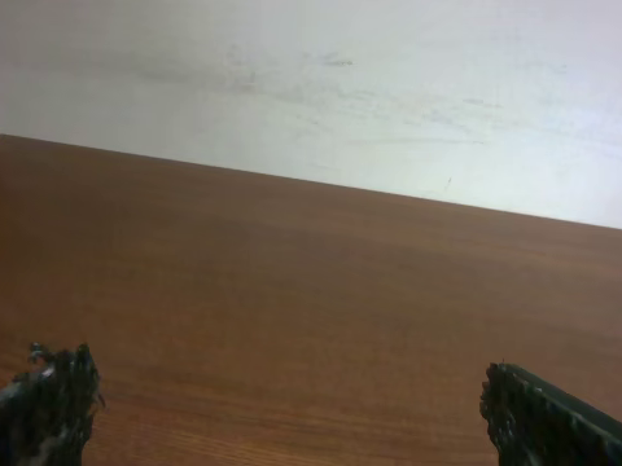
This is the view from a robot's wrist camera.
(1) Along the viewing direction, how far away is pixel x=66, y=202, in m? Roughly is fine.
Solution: ~0.50 m
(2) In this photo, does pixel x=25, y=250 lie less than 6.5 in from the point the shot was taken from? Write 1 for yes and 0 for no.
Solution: 0
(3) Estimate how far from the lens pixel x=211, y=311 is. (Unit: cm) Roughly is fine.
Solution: ~36 cm
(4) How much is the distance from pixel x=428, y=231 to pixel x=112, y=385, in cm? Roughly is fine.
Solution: ~40 cm
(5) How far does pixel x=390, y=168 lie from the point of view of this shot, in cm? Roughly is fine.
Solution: ~61 cm
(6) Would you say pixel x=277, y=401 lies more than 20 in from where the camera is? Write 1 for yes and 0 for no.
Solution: 0
